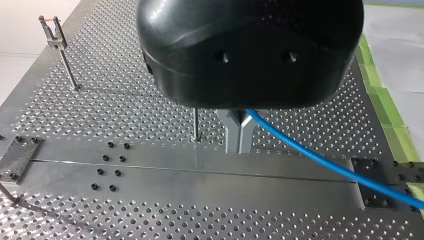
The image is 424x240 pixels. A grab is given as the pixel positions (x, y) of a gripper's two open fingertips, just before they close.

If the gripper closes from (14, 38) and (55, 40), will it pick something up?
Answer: No

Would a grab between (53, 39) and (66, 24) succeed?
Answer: Yes

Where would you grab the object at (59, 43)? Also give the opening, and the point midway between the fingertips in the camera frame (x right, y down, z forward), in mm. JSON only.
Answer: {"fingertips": [[36, 35], [69, 27]], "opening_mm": 58, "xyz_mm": [-306, -180, 579]}

